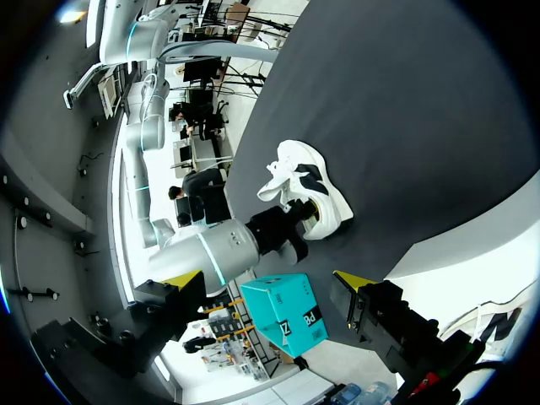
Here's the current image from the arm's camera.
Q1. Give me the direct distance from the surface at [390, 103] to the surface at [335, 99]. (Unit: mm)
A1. 140mm

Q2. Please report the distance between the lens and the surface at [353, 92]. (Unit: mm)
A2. 291mm

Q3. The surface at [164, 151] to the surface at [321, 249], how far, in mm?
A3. 4197mm

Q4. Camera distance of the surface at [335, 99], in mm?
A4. 338mm

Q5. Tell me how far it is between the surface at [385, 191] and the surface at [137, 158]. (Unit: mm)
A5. 779mm

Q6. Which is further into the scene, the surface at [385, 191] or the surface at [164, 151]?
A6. the surface at [164, 151]

